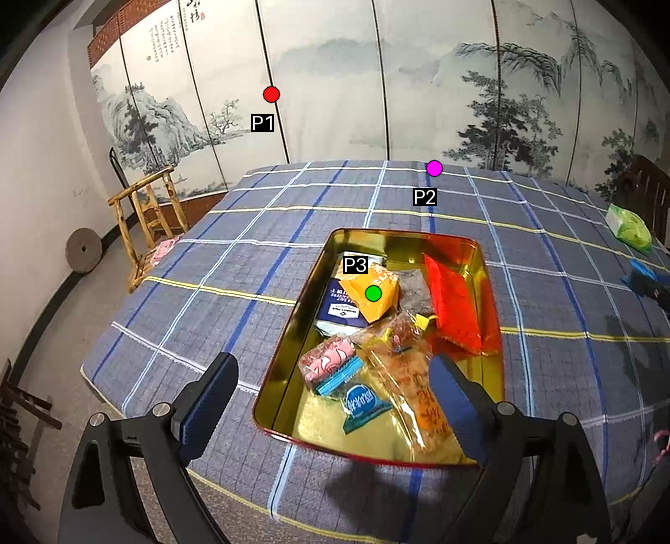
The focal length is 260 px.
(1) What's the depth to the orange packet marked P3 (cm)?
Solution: 23.4
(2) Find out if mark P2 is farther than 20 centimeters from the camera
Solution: Yes.
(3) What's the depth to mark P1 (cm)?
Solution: 93.5
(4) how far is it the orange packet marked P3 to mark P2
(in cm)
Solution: 48.0
